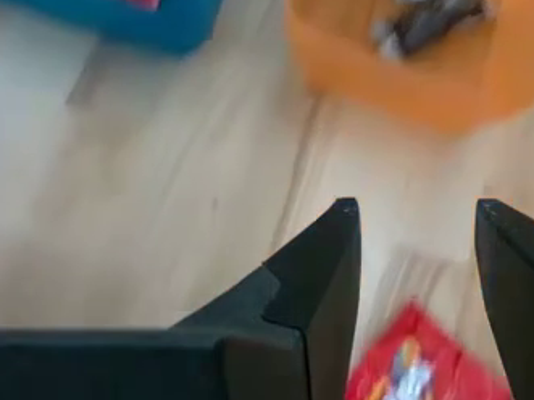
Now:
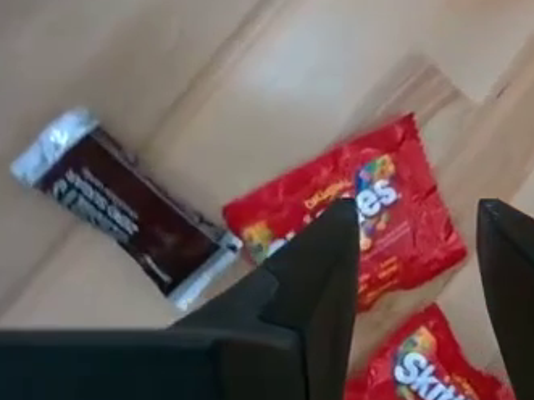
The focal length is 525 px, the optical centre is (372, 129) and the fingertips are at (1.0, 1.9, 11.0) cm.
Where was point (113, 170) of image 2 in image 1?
out of view
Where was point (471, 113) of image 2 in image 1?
[463, 273]
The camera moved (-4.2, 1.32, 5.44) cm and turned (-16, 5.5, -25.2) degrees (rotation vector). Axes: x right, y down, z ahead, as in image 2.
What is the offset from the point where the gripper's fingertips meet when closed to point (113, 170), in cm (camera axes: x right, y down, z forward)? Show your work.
In image 1: out of view, so can't triangulate
Depth ≈ 17.6 cm
Right of the camera = (x − centre x) × depth / focal length = (113 − 372) × 17.6 / 525 = -8.7 cm
Down from the camera = (y − centre y) × depth / focal length = (170 − 129) × 17.6 / 525 = 1.4 cm
Offset = (right, down, depth) − fingertips = (-8.7, 1.4, 17.6) − (1.0, 1.9, 11.0) = (-9.7, -0.5, 6.6) cm
Would closing now pinch that exact spot? no
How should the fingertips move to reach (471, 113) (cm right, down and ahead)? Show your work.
In image 1: (463, 273)
Lens distortion: small
Corrected for the turn = (463, 273) rotated by (16, -5.5, 25.2) degrees = (375, 140)
Disparity in x = 375 − 471 = -96 px
Pixels from centre = 375 − 372 = 3 px
Depth = (focal length × move right − pixels from centre × move ahead) / disparity = (525 × (-4.2) − 3 × 5.44) / (-96) = (-2205 − 16.32) / (-96) = -2221.32 / (-96) = 23.1 cm
Right of the camera = (x − centre x) × depth / focal length = (471 − 372) × 23.1 / 525 = 4.4 cm
Down from the camera = (y − centre y) × depth / focal length = (113 − 129) × 23.1 / 525 = -0.7 cm
Offset = (right, down, depth) − fingertips = (4.4, -0.7, 23.1) − (1.0, 1.9, 11.0) = (3.4, -2.6, 12.1) cm
Would closing now pinch that exact spot? no
